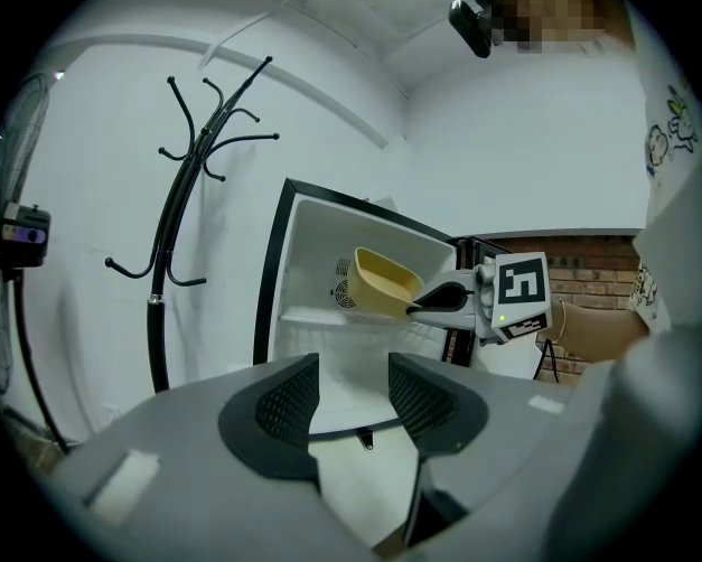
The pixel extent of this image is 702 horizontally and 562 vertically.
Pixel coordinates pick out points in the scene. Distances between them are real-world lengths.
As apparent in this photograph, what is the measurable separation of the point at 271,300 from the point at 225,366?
55.0 cm

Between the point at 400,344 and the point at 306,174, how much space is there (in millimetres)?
813

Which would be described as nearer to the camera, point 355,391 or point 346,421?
point 346,421

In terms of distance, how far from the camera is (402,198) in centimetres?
100.6

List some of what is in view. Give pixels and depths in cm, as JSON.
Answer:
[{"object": "container", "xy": [386, 282], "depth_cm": 33.2}]

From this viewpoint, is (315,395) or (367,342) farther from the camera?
(367,342)

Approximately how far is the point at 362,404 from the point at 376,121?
150.4 cm

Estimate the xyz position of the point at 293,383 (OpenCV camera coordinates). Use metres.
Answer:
(-0.028, 0.050, 0.073)

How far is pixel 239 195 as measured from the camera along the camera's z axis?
1.799 ft

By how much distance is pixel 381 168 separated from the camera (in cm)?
94.1

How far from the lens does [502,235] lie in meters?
0.599

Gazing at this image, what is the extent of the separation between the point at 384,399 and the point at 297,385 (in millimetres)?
420

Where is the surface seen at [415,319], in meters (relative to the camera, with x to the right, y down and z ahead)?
(0.100, 0.060, 0.248)

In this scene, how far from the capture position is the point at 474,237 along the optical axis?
1.097ft

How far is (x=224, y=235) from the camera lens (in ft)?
1.755

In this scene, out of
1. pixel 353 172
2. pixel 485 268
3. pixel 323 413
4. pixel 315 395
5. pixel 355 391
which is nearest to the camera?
pixel 315 395

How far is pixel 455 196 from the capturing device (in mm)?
773

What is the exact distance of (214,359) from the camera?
503 millimetres
